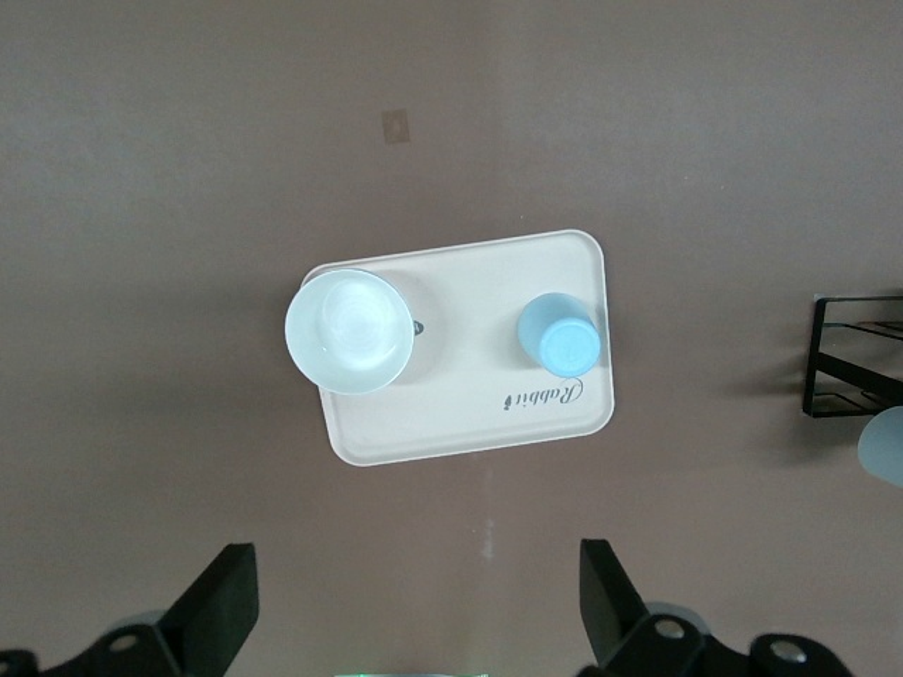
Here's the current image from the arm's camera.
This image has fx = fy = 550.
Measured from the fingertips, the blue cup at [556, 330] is 0.345 m away.
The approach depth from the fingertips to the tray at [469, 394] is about 0.423 m.
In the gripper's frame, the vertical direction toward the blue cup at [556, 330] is up.
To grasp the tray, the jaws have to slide right.
